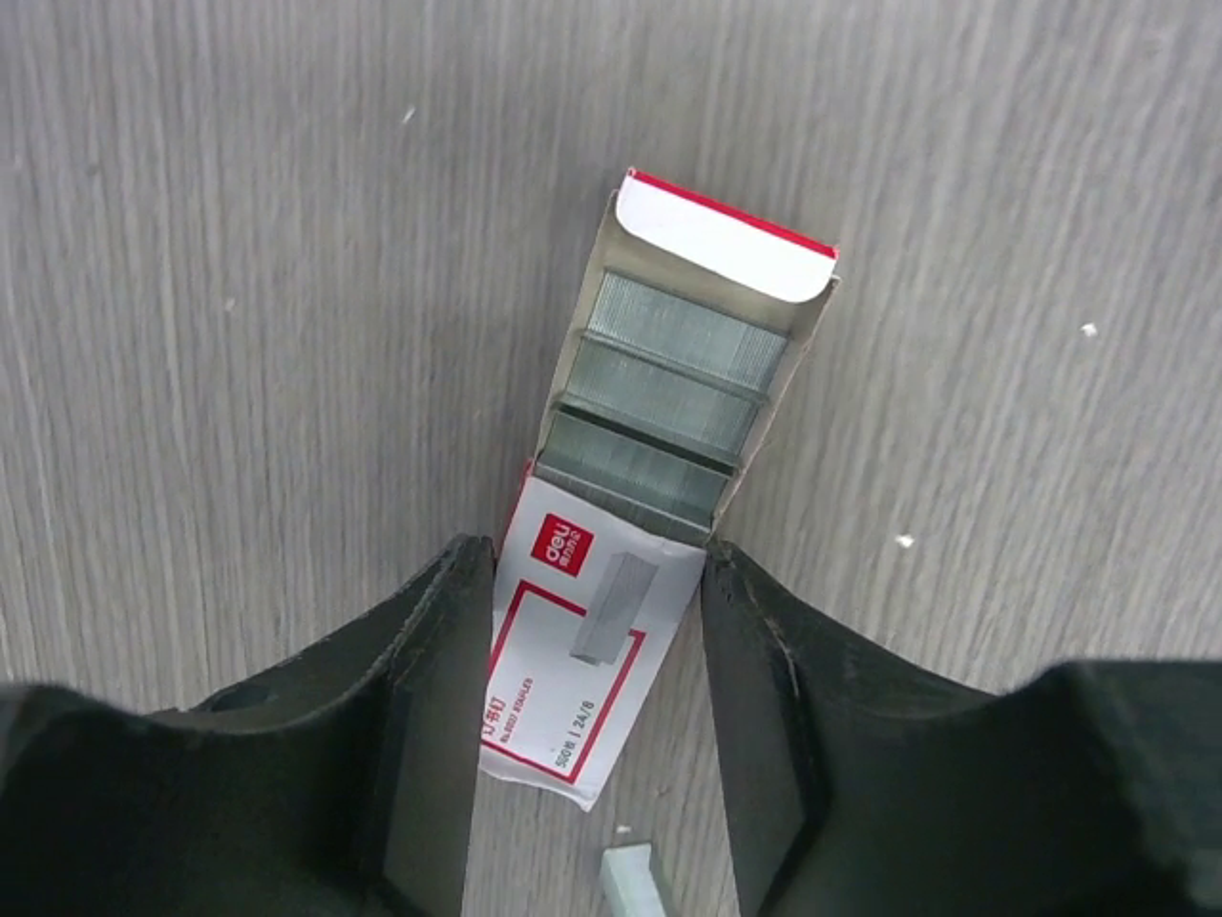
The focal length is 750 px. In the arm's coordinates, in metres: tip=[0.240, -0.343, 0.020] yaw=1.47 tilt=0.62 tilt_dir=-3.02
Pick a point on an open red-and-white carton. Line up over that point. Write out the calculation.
Open red-and-white carton: at (585, 671)
Spot straight below the gripper: (595, 554)
Gap right in the image ≈ 0.000 m
Gap up in the image ≈ -0.021 m
Image right, in the arm's axes = (cos(yaw), sin(yaw)) = (cos(1.47), sin(1.47)) = (0.101, 0.995)
Image up, in the arm's axes = (-sin(yaw), cos(yaw)) = (-0.995, 0.101)
Move = gap right × image right + gap up × image up = 0.000 × (0.101, 0.995) + (-0.021) × (-0.995, 0.101) = (0.021, -0.002) m
New position = tip + move = (0.240, -0.343) + (0.021, -0.002) = (0.261, -0.345) m
Length of the move = √(0.021² + (-0.002)²) = 0.021 m
Already lined up (within 0.02 m)? 0.021 ≥ 0.02, so no
